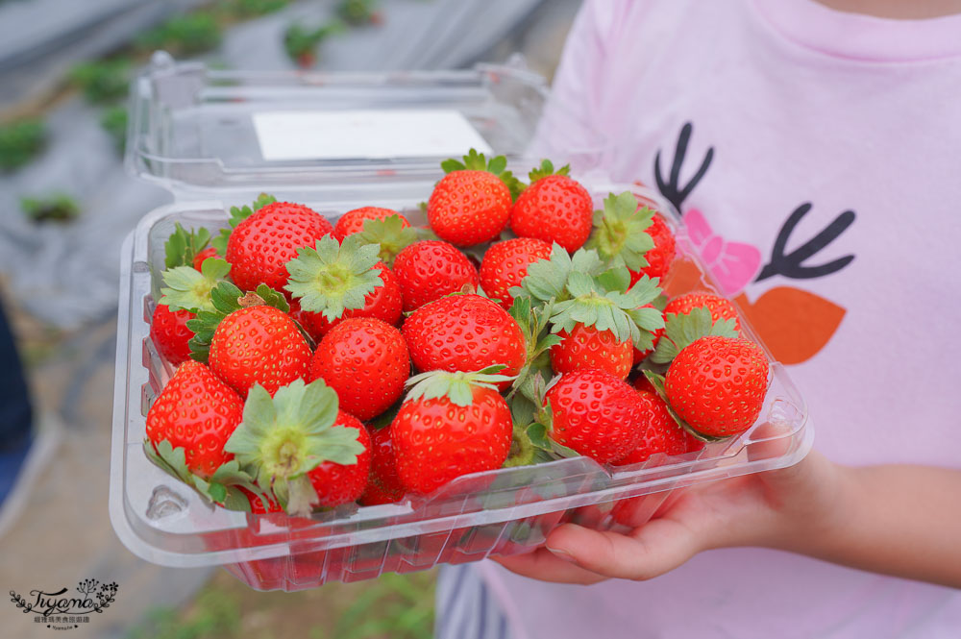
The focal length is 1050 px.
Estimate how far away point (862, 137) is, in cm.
32.6
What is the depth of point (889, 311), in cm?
31.7
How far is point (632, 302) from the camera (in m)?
0.279
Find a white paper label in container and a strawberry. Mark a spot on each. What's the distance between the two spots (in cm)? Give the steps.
White paper label in container: pixel (364, 135), depth ~ 39.4 cm
Strawberry: pixel (302, 447), depth ~ 24.4 cm
Offset across the image ~ 9.9 cm
Depth offset = 39.4 - 24.4 = 15.0 cm
Total distance = sqrt(offset across the image**2 + depth offset**2) = sqrt(9.9**2 + 15.0**2) = 18.0 cm
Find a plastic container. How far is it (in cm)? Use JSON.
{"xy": [417, 517], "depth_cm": 25.6}
